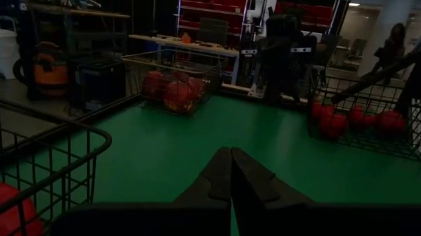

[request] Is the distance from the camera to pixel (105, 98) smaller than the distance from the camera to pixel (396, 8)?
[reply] yep
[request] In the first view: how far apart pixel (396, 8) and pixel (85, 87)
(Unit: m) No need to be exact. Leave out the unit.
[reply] 5.1
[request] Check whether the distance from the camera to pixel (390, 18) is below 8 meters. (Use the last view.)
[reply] yep
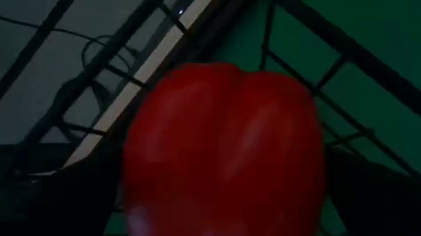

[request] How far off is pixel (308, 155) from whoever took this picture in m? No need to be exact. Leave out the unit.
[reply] 0.1
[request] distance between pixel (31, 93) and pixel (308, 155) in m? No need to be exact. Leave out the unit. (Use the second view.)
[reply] 1.5
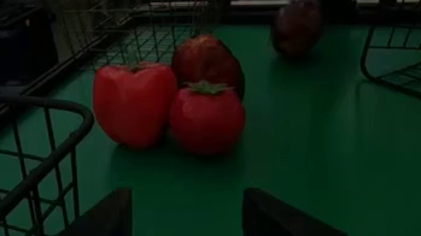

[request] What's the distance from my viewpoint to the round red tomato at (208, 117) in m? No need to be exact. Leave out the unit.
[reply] 0.3
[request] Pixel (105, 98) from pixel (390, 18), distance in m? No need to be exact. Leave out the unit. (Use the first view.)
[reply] 4.8
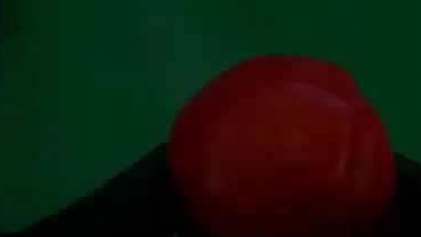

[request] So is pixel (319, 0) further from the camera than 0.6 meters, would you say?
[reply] nope
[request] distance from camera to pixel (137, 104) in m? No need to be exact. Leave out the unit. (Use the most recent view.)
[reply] 0.3
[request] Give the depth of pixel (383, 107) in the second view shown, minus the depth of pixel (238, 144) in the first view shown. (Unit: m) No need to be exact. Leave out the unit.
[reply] -0.3
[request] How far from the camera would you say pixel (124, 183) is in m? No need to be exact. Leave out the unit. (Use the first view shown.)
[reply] 0.3
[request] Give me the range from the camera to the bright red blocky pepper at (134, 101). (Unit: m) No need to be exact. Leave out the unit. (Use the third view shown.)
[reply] 0.3
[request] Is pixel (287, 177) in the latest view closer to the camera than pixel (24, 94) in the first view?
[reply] yep
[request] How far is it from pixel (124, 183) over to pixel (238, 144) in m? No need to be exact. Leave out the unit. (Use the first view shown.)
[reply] 0.2
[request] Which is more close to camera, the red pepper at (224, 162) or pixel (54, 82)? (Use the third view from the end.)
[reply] red pepper at (224, 162)
